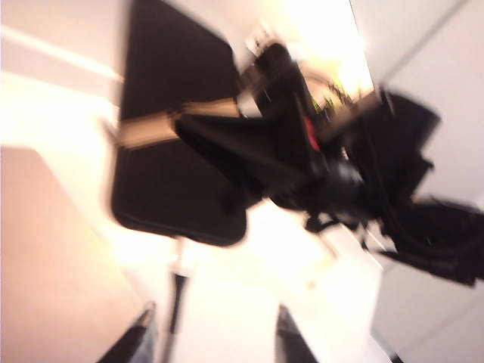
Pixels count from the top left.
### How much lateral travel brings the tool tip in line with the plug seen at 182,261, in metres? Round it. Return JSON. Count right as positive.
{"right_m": -0.02}

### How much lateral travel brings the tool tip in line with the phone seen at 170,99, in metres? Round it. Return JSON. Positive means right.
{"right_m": -0.04}

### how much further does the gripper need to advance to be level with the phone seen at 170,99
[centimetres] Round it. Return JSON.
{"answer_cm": 13}

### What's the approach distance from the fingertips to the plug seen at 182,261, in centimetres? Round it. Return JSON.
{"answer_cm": 6}

